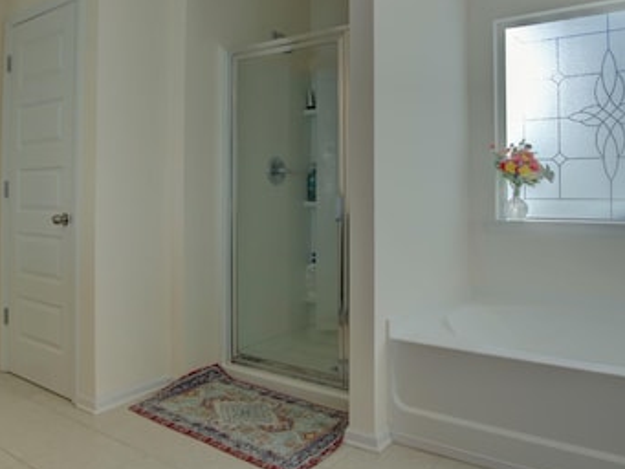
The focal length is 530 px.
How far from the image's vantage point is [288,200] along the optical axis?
3180 millimetres

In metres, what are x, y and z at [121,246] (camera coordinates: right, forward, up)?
(-0.96, 2.72, -0.05)

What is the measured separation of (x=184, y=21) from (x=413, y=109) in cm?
136

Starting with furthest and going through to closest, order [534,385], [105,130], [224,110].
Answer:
[224,110] → [105,130] → [534,385]

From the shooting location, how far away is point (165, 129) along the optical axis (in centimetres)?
291

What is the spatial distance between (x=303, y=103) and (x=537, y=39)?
1385 millimetres

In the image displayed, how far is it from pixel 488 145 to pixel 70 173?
2284 mm

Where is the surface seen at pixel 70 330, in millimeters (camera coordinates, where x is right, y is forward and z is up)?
(-1209, 2749, -466)

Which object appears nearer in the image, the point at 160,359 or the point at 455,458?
the point at 455,458

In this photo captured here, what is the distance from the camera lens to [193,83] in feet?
9.50

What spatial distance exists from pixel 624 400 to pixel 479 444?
0.56 m

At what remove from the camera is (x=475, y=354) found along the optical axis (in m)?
2.11

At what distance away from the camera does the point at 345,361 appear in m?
2.77

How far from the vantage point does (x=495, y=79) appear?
9.82 feet

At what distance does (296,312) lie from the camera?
3210 mm

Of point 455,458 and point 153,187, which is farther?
point 153,187

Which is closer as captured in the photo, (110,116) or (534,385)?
(534,385)

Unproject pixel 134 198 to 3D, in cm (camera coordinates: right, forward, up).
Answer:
(-92, 277, 20)

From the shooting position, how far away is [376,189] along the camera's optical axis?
2.24 m

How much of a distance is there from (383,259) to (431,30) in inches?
47.8

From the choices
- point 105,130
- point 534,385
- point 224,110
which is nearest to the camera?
point 534,385

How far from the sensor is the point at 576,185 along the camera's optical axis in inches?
113

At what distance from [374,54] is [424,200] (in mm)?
775
